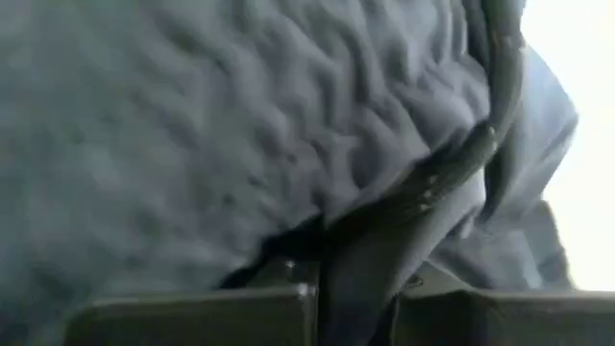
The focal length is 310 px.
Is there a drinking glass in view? No, there is no drinking glass in view.
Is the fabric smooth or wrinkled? The fabric is wrinkled.
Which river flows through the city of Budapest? The Danube
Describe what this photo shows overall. A dark grey-blue piece of fabric, possibly a garment, fills most of the view, with a darker band running along it. The dark jaws of a gripper are at the bottom edge, and a bright white area shows at the right. The picture is rather blurry.
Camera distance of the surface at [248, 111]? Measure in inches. Around 3.0 inches.
